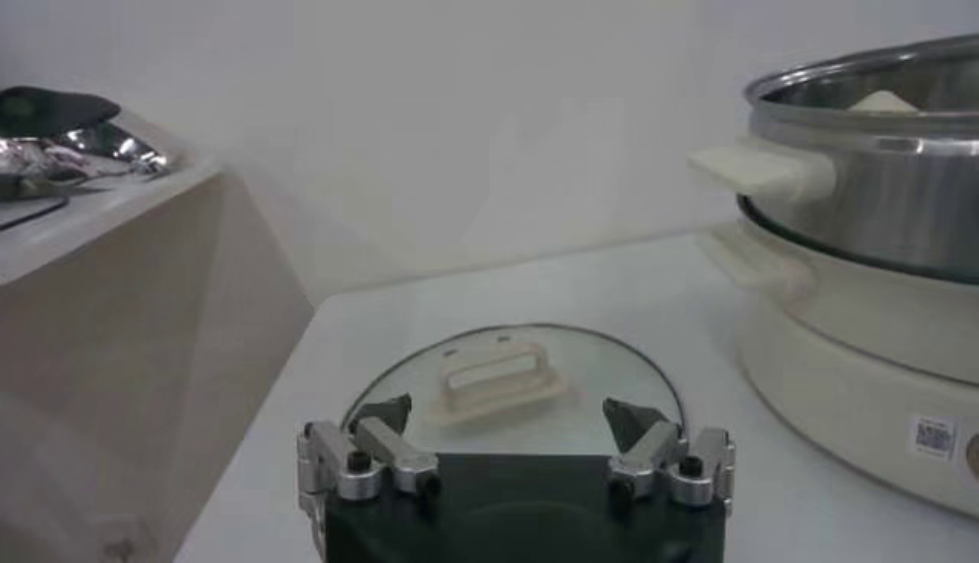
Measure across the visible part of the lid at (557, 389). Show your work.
Actual size ≈ 27.3 cm
Edges: (367, 389), (672, 389)
Apparent size = 672 - 367 = 305 px
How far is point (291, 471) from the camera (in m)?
0.40
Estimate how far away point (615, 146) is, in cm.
61.1
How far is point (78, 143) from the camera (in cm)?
52.5
